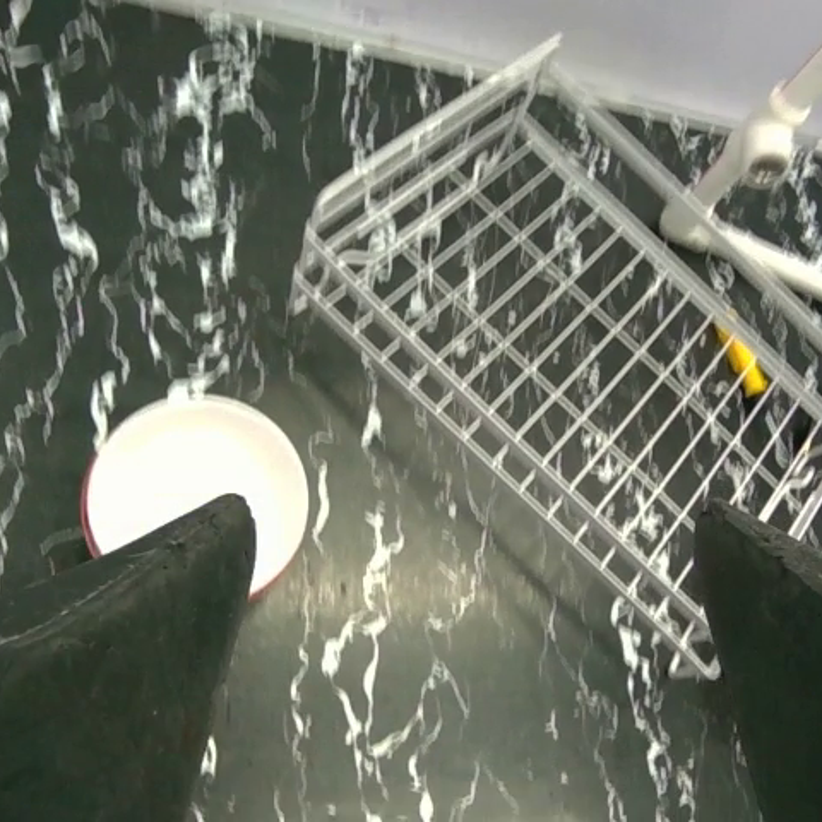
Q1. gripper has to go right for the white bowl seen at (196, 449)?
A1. Nope.

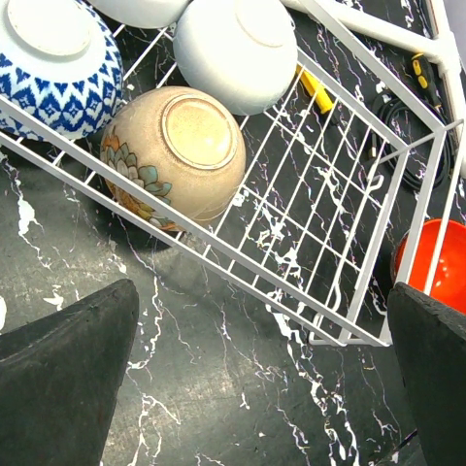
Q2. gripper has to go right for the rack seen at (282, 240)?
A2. Yep.

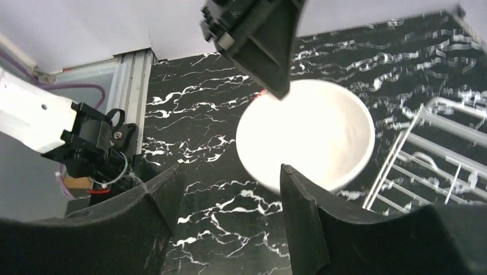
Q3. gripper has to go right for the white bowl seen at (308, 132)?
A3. Yep.

